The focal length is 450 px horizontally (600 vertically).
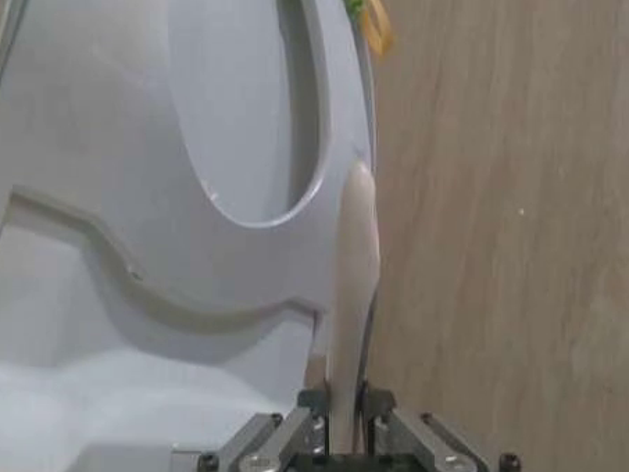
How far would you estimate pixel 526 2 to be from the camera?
832mm

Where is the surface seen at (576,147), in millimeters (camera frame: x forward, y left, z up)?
(717, -421, 106)

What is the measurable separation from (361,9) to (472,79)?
14.17 inches

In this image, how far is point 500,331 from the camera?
28.69 inches

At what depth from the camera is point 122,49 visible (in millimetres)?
334

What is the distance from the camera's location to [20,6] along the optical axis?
29.2cm

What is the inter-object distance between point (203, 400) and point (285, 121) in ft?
0.859

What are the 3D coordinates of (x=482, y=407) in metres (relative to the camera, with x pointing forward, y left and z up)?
(0.719, -0.272, -0.209)

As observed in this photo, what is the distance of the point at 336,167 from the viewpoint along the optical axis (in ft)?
1.666

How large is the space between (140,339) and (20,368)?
104 mm

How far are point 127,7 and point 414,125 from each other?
2.285 ft

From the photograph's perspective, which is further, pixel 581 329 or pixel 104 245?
pixel 581 329

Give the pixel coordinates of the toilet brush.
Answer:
(353, 288)

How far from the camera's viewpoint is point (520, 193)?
76.1cm

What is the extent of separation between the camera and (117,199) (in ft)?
1.160

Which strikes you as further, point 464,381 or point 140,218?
point 464,381

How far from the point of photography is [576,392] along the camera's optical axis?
0.637 metres

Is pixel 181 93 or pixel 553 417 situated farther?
pixel 553 417
